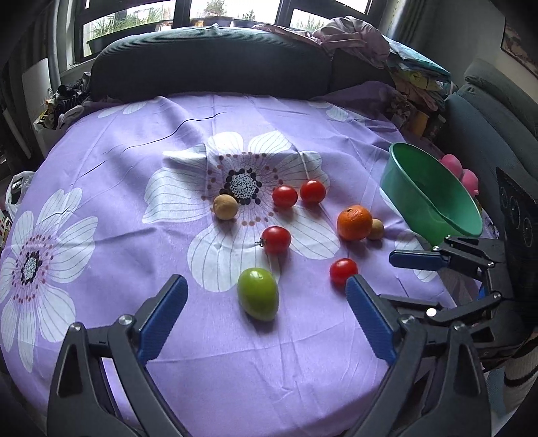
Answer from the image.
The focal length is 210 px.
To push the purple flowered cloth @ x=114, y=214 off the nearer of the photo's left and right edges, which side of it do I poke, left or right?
right
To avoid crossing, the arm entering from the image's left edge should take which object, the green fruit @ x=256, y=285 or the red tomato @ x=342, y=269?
the green fruit
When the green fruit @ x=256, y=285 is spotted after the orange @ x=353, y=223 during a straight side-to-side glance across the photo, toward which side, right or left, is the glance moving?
left
